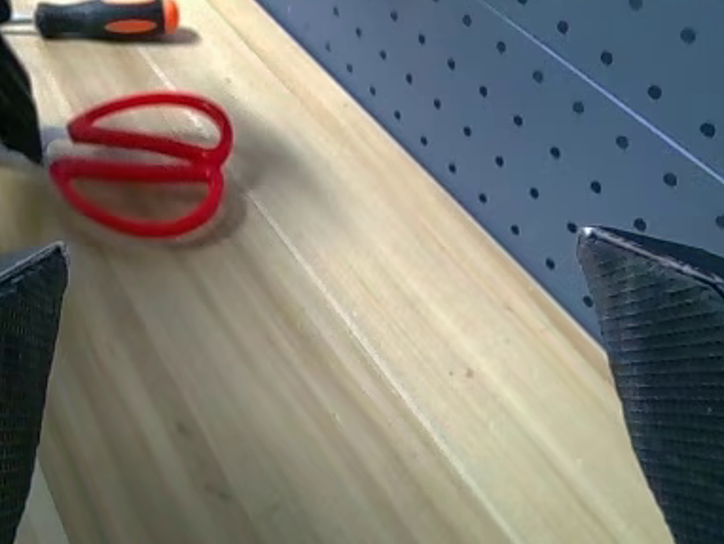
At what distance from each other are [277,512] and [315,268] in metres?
0.12

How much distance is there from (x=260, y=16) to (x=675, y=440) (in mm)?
454

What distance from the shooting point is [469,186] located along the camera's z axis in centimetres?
39.5

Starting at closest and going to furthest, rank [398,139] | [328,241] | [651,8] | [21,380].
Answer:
1. [21,380]
2. [651,8]
3. [328,241]
4. [398,139]

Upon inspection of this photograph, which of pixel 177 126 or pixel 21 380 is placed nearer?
pixel 21 380

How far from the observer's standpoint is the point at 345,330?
321 mm

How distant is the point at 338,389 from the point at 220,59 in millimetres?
239

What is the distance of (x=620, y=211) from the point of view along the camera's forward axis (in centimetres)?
32.8

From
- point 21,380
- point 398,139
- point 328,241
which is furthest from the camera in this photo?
point 398,139

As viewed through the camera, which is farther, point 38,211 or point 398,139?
point 398,139

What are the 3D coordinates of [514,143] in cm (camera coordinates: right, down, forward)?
(7.1, -6.1, 36.1)

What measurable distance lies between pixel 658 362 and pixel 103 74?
385 millimetres

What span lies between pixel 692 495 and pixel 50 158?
33.3cm

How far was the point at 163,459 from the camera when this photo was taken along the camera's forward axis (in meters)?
0.26

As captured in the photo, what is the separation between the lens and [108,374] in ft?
0.91

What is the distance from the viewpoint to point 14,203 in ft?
1.07

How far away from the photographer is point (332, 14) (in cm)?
44.2

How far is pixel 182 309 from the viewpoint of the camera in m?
0.31

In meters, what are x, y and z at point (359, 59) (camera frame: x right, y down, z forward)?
(-0.002, -0.125, 0.435)

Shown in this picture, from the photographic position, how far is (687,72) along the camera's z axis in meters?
0.28

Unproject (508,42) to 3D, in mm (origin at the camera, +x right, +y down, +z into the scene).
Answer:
(66, -104, 342)

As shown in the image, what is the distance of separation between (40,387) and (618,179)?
11.02 inches

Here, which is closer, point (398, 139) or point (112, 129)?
point (112, 129)
